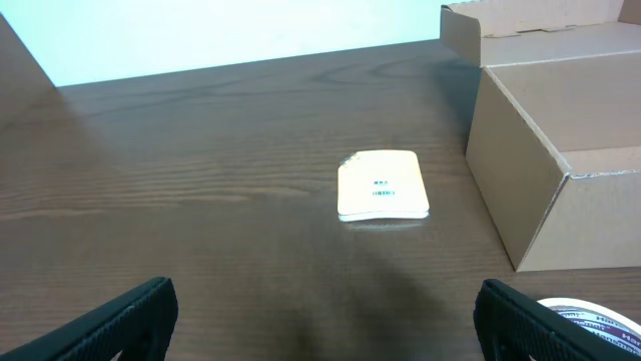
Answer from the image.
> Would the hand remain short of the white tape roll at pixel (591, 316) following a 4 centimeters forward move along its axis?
Yes
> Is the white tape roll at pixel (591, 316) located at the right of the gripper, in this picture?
Yes
